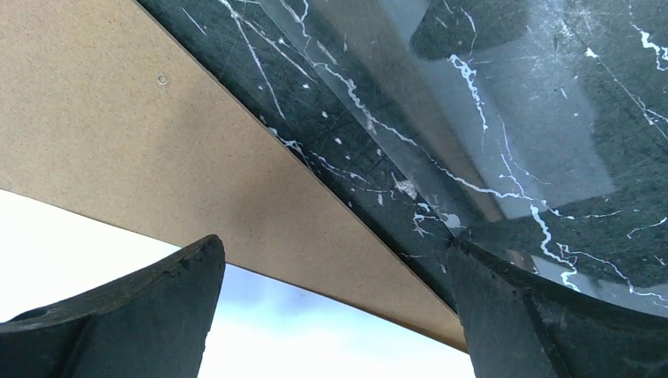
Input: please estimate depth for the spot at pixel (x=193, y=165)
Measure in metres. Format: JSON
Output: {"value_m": 0.147}
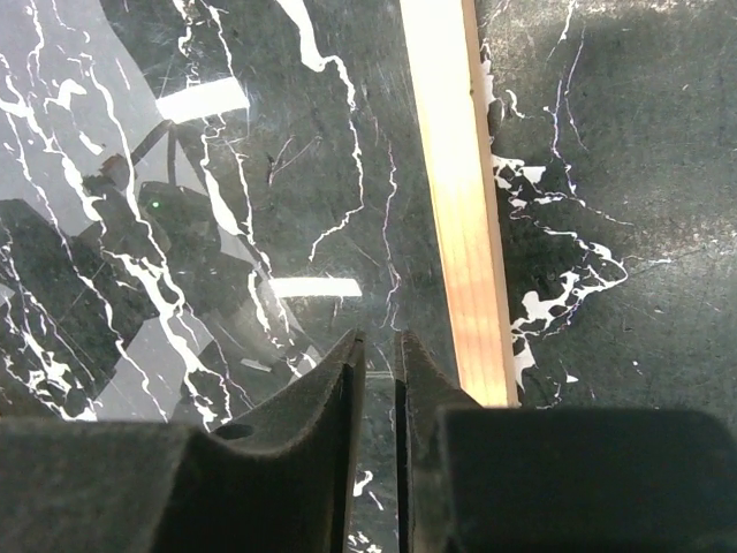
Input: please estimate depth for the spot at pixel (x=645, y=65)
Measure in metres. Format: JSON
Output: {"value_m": 0.132}
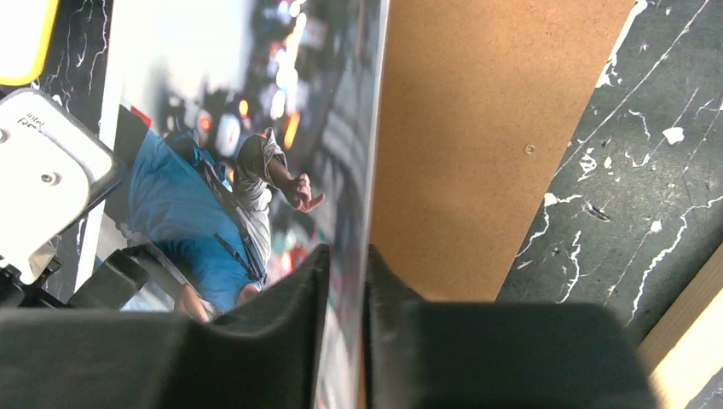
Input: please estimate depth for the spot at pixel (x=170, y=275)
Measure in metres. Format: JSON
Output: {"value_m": 0.265}
